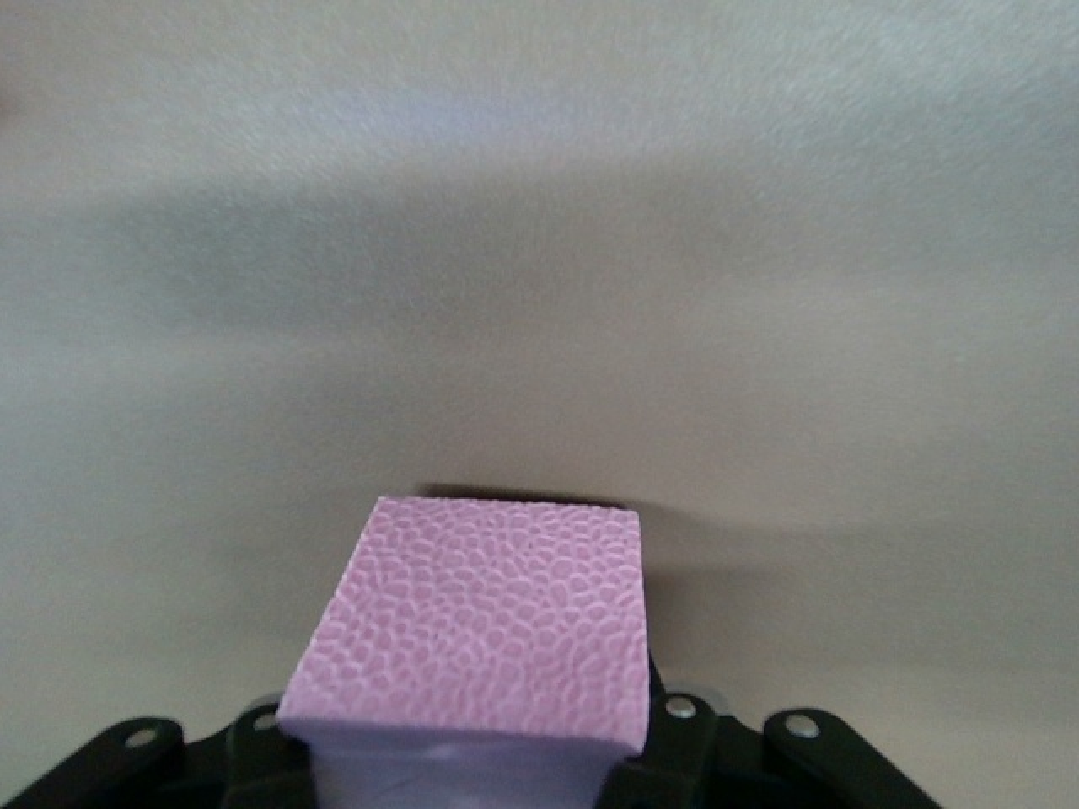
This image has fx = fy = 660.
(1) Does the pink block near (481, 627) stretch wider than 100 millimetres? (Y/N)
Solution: N.
